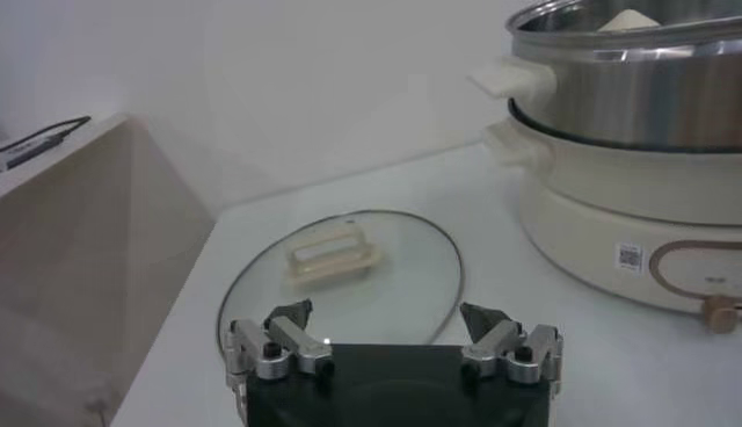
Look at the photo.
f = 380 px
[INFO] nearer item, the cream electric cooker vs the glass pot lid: The cream electric cooker.
